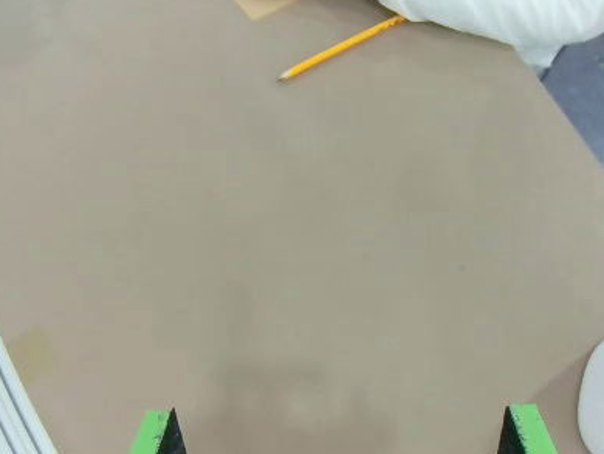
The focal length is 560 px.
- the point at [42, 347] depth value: 17.7 inches
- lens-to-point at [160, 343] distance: 18.0 inches
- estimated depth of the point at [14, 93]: 20.5 inches
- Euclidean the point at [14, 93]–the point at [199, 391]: 13.9 inches
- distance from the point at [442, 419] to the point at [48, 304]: 14.0 inches
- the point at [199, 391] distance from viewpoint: 17.6 inches
